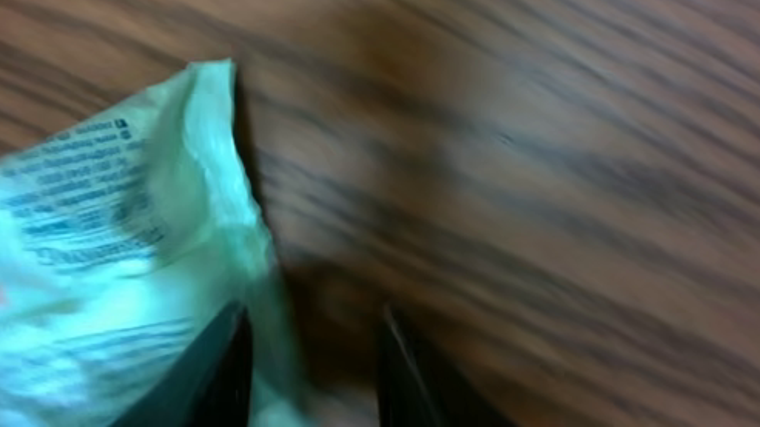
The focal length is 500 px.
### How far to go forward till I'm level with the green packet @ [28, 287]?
0.008 meters

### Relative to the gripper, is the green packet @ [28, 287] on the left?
yes

